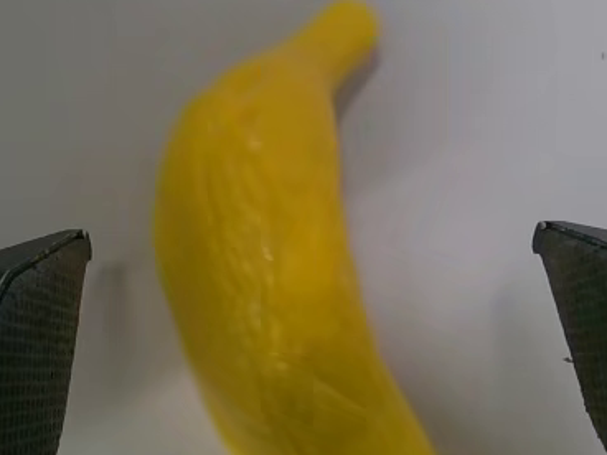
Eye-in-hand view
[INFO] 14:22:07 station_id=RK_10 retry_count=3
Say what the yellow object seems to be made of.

It looks like it is made of smooth, slightly shiny plastic.

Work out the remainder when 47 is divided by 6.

5

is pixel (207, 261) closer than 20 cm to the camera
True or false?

True.

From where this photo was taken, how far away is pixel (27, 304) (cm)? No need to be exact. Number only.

7

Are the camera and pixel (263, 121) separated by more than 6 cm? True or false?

True.

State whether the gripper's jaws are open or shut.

The jaws are open.

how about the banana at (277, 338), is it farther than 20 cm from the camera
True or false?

False.

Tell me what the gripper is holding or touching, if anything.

The gripper doesn't appear to be holding or touching anything.

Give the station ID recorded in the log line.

RK_10

